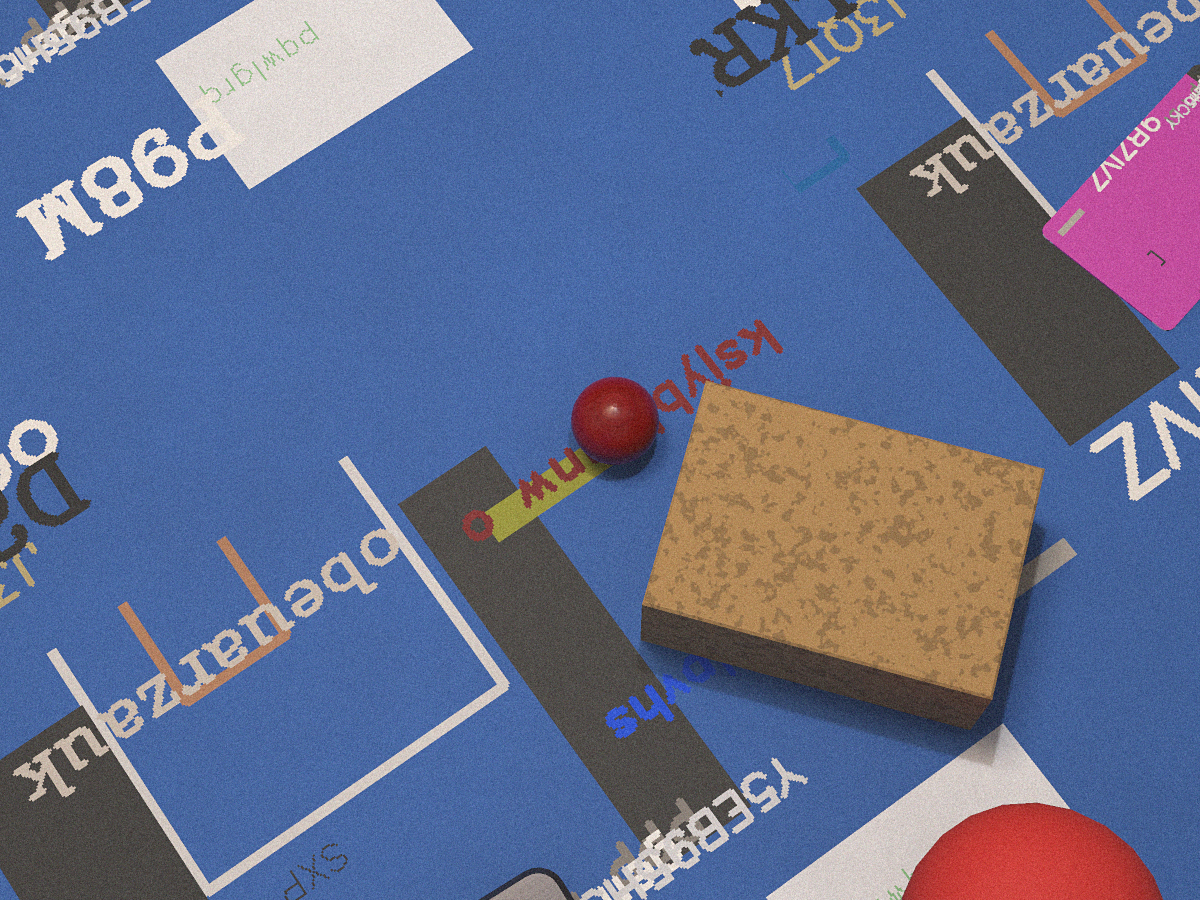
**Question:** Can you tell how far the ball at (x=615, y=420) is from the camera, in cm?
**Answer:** approximately 68.4cm

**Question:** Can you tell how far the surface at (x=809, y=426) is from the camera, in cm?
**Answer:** approximately 66.5cm

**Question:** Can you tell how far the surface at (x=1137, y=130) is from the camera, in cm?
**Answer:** approximately 74.4cm

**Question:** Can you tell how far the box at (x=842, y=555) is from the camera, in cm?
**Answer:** approximately 65.2cm

